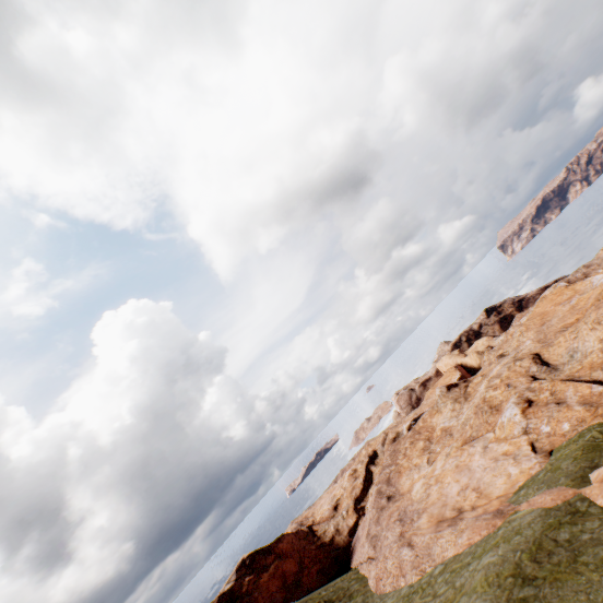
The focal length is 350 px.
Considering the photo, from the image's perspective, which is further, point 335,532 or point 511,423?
point 335,532

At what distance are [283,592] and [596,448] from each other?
3573cm

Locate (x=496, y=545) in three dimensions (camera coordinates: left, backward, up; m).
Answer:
(-8.97, -15.76, -11.24)

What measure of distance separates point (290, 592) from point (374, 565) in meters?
17.6

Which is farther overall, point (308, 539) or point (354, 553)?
point (308, 539)

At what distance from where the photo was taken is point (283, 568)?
40.6 meters

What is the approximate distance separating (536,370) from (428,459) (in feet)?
52.0

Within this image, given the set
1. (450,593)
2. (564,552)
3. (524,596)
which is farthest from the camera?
(450,593)

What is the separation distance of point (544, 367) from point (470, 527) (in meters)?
17.2

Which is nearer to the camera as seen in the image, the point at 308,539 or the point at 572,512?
the point at 572,512

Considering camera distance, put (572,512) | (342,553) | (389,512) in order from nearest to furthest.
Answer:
(572,512) → (389,512) → (342,553)

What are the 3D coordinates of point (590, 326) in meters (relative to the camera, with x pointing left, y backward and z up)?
(-23.41, -28.05, -2.06)

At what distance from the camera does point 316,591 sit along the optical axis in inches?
1307

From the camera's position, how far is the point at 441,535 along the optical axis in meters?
21.5

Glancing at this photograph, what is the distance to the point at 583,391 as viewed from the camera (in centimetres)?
2381

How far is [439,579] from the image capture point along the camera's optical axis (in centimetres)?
1816

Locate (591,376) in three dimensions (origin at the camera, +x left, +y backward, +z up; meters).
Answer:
(-21.75, -25.88, -5.66)

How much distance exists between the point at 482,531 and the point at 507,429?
34.0 ft

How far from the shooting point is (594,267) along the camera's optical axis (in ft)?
180

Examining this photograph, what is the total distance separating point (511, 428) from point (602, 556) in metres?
16.2

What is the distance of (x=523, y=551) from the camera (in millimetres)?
14163

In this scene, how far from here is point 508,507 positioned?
63.3 feet

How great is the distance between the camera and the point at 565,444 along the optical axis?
21.9 m
